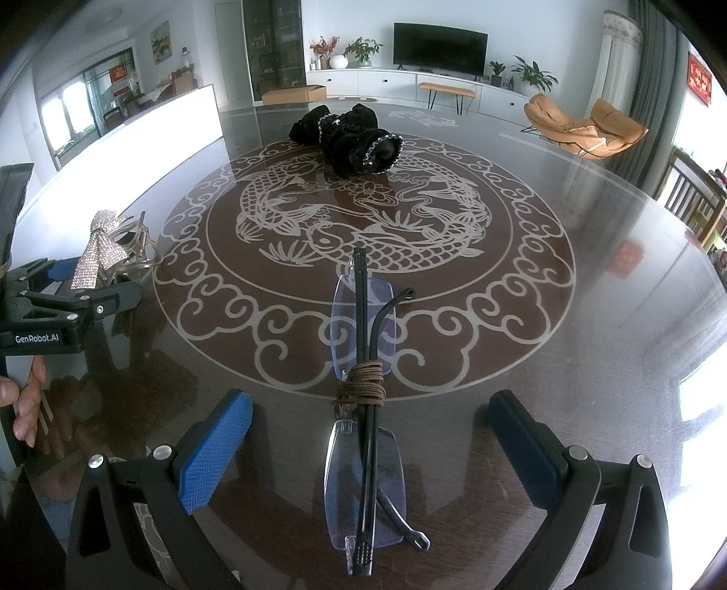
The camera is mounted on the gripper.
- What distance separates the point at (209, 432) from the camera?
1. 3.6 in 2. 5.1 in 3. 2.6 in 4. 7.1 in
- 3.
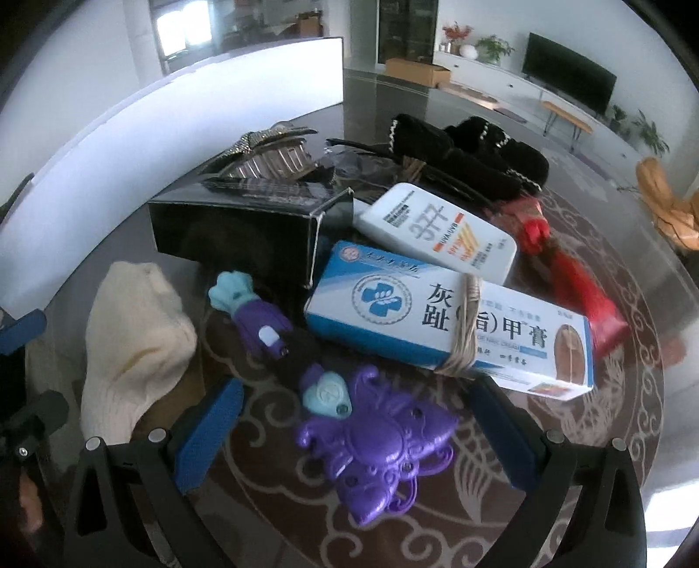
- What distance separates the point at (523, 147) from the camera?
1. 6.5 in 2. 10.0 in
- 1.
